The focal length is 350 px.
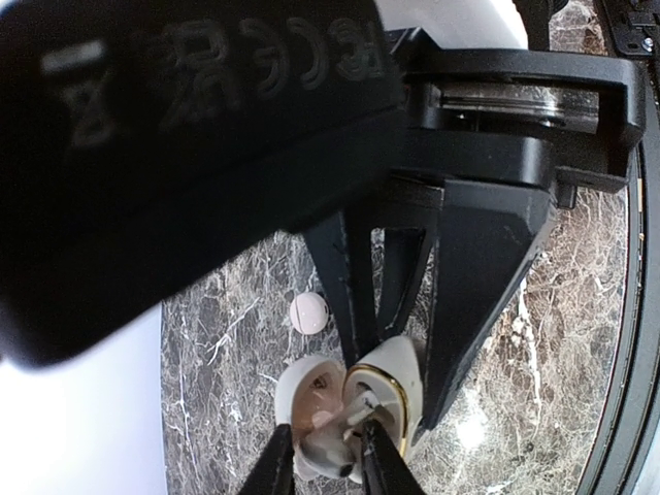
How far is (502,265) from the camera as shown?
63mm

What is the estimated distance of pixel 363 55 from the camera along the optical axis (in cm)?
3.0

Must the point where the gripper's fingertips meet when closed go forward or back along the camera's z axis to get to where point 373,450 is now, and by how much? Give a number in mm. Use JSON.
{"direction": "back", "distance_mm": 18}

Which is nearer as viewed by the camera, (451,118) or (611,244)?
(451,118)

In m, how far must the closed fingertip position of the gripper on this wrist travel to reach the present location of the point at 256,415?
0.425

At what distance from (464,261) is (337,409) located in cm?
6.0

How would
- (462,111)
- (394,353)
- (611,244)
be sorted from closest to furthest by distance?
(462,111)
(394,353)
(611,244)

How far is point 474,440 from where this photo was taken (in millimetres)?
287

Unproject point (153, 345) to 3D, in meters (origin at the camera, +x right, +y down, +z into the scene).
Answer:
(-0.343, 0.198, 0.649)

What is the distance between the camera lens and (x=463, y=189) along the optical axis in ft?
0.203

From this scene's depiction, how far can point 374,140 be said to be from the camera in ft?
0.113

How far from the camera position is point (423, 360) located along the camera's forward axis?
9.5 centimetres

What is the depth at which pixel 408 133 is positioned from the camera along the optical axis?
67 mm

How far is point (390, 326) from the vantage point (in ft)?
0.391

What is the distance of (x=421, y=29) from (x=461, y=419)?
0.340 meters

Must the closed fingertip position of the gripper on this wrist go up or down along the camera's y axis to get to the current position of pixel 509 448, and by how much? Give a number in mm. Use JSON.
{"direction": "down", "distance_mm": 134}

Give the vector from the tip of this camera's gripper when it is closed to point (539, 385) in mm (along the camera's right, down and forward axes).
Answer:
(193, 68, 166)

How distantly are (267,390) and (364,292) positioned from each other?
1.337 feet

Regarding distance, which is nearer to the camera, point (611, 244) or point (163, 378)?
point (611, 244)

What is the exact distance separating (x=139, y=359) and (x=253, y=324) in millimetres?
331

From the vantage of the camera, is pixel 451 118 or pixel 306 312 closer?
pixel 451 118

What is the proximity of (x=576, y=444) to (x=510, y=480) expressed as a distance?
0.241 feet

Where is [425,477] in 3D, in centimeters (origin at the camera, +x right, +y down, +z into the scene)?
(11.1, 24.3, 31.1)

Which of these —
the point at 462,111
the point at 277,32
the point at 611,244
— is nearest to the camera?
the point at 277,32

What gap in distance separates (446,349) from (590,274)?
0.256 meters

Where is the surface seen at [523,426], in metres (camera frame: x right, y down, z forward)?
(0.186, 0.164, 0.261)

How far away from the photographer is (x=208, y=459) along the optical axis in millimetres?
530
